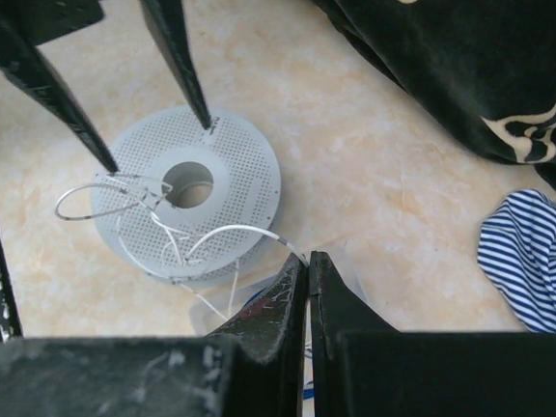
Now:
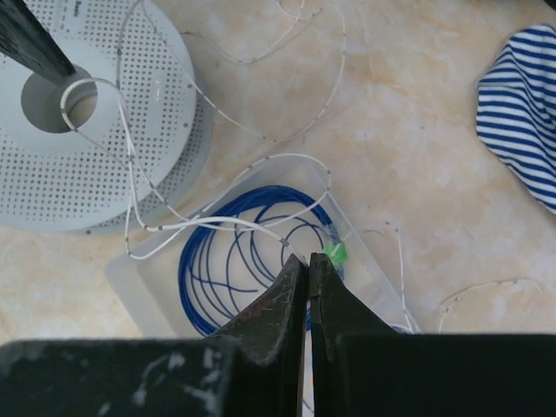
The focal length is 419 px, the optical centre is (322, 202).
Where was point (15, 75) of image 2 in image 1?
[163, 165]
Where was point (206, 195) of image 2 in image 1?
[265, 271]
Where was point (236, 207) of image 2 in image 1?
hidden
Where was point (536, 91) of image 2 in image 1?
[525, 236]
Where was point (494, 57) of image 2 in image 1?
[495, 207]
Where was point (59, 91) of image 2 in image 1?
[185, 179]
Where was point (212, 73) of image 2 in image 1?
[287, 184]
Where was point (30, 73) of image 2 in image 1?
[172, 166]
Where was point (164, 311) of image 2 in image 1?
hidden
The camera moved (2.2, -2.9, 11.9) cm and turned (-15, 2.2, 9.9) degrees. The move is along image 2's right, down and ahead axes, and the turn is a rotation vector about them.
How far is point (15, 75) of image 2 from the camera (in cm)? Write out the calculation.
In image 1: (163, 165)
Lens distortion: small
Corrected for the turn = (163, 165) rotated by (15, -2.2, -9.9) degrees = (121, 80)
Shift in x = 121 - 15 = 106 px
Pixels from centre = 121 - 322 = -201 px
Depth = (focal length * move right - pixels from centre * move ahead) / shift = (419 * 2.2 - (-201) * 11.9) / 106 = (921.8 - (-2391.9)) / 106 = 3313.7 / 106 = 31.3 cm
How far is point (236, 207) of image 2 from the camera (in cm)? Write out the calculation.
In image 1: hidden, so can't triangulate
Depth ≈ 36.2 cm
